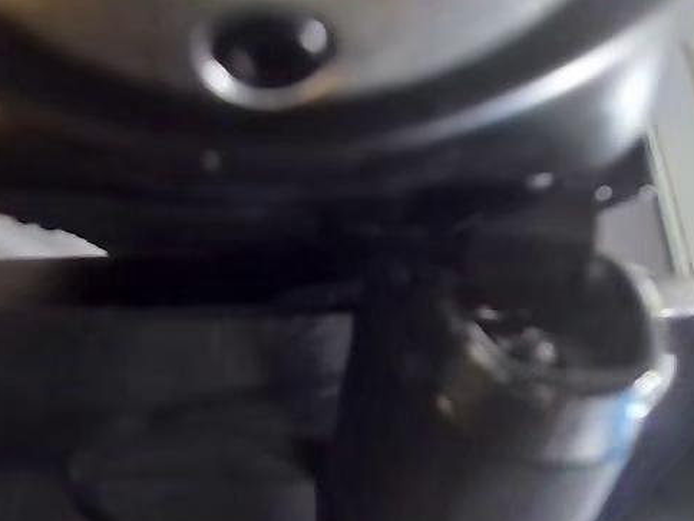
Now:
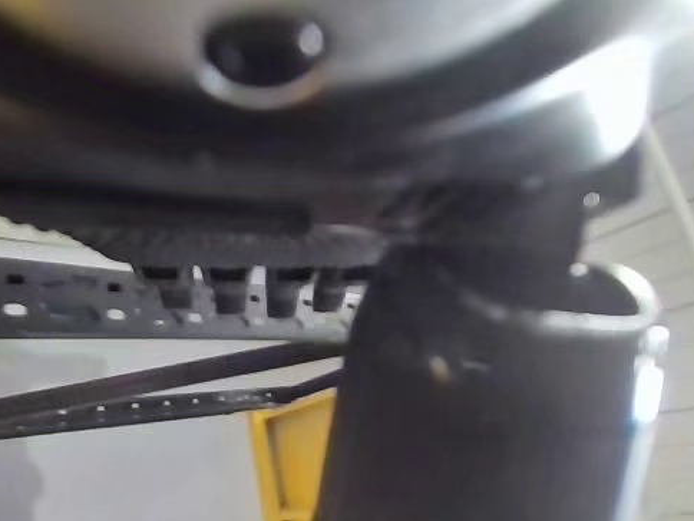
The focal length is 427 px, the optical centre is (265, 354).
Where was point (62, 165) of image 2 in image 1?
on the gripper
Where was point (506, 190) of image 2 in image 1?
on the gripper
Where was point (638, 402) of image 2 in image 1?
moved
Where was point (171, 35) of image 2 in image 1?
moved
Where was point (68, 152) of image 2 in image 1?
on the gripper
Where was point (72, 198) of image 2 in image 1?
on the gripper
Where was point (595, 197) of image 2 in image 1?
on the gripper
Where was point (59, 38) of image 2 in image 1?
on the gripper
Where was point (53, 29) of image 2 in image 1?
on the gripper
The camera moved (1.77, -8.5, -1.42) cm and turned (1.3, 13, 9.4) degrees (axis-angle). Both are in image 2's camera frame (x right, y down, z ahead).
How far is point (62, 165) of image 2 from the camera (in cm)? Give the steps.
In image 1: it moves with the camera, so can't triangulate
Estimated depth ≈ 4.4 cm
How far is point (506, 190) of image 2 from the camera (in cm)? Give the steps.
In image 1: it moves with the camera, so can't triangulate
Estimated depth ≈ 4.6 cm
